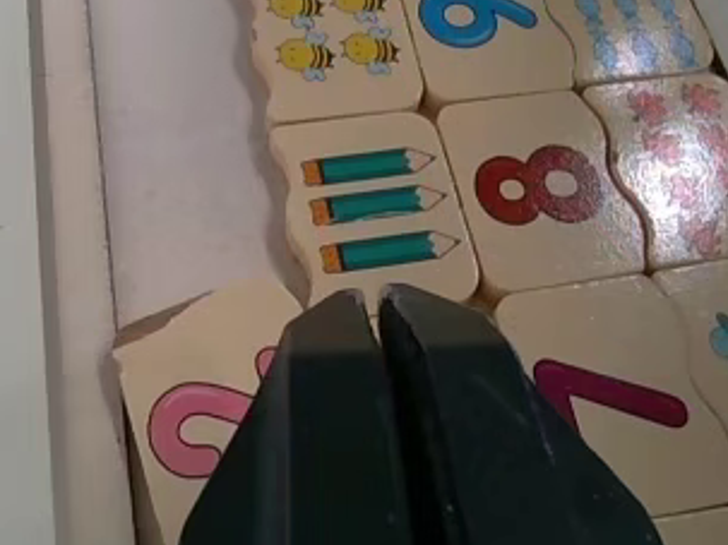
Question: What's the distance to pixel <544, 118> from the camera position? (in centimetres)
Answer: Close to 16.1 cm.

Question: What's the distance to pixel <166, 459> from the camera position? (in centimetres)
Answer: Close to 12.8 cm.

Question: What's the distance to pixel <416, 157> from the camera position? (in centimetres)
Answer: Close to 15.5 cm.

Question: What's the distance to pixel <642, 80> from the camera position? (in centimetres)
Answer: Close to 17.0 cm.

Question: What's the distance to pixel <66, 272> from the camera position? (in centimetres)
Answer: Close to 14.0 cm.

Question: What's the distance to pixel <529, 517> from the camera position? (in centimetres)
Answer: Close to 6.6 cm.

